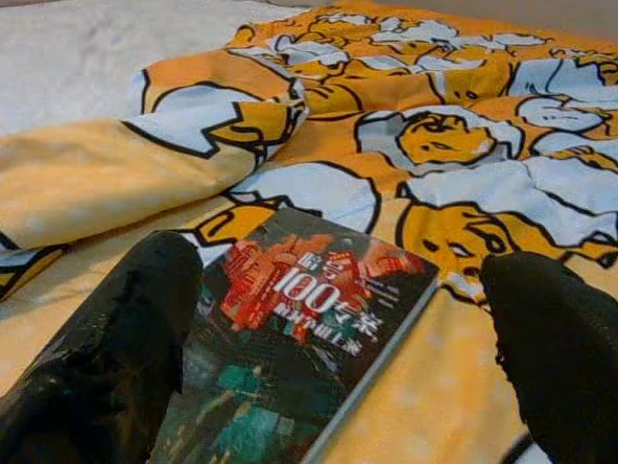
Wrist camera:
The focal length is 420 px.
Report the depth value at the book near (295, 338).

Approximately 25.3 centimeters

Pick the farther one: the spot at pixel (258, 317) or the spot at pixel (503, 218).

The spot at pixel (503, 218)

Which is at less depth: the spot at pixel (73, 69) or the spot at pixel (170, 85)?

The spot at pixel (170, 85)

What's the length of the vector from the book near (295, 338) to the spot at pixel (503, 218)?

Approximately 21.3 centimeters

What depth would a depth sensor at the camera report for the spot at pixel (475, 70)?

Approximately 62.1 centimeters

